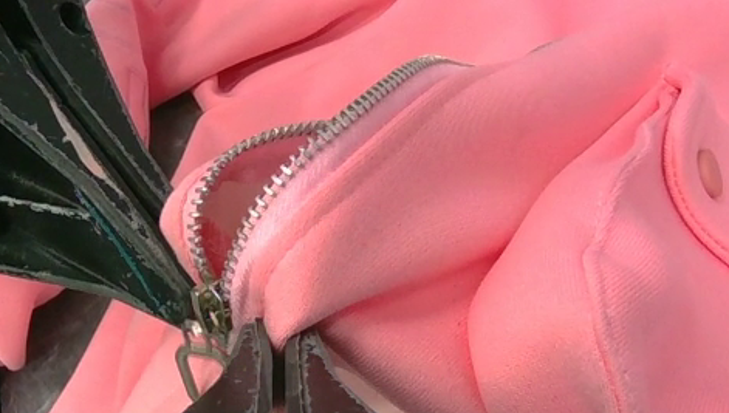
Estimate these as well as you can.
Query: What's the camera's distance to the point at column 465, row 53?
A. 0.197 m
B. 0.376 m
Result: B
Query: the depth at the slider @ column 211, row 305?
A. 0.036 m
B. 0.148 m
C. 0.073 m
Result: B
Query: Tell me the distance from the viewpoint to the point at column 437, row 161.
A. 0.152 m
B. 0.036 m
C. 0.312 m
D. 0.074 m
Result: A
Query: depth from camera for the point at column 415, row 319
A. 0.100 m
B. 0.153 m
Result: B
